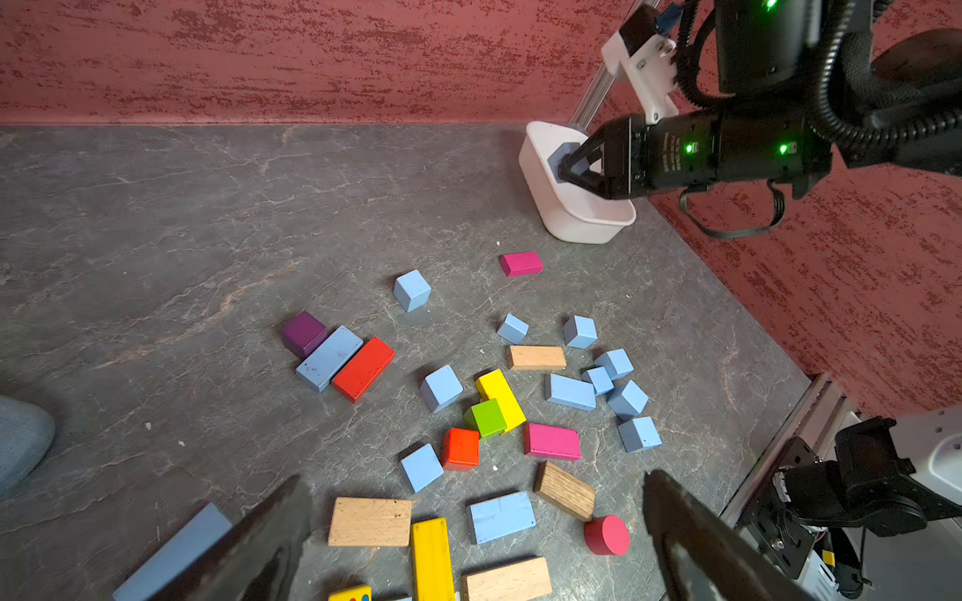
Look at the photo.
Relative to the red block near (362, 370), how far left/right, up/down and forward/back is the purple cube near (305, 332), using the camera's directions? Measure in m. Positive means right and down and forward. [-0.050, -0.036, -0.012]
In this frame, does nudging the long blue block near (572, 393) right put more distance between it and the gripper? yep
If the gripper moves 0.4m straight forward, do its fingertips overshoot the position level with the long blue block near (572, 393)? yep
